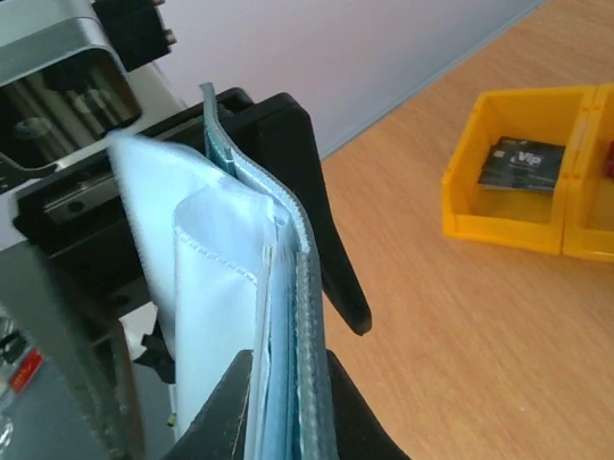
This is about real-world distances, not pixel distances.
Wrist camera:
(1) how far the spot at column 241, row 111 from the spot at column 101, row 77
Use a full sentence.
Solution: The distance from the spot at column 241, row 111 to the spot at column 101, row 77 is 2.4 inches.
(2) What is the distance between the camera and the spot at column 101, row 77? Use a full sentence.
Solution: The distance from the camera to the spot at column 101, row 77 is 4.4 inches.
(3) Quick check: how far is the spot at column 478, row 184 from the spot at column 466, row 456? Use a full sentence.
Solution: The straight-line distance between the spot at column 478, row 184 and the spot at column 466, row 456 is 11.6 inches.
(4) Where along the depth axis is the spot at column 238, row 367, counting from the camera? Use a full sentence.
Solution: The camera sees the spot at column 238, row 367 at a depth of 3.2 inches.
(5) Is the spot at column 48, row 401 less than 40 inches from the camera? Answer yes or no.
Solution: yes
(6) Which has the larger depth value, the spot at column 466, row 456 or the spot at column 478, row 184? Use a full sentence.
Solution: Of the spot at column 466, row 456 and the spot at column 478, row 184, the camera is farther from the spot at column 478, row 184.
